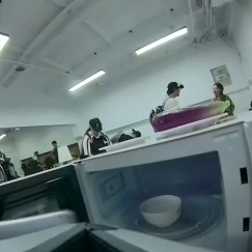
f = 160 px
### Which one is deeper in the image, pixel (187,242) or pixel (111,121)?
Pixel (111,121).

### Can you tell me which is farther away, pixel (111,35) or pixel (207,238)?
Pixel (111,35).

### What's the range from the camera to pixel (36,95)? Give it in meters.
4.05m.

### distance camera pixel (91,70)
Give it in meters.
4.40m.

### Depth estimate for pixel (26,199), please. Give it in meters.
0.24m.

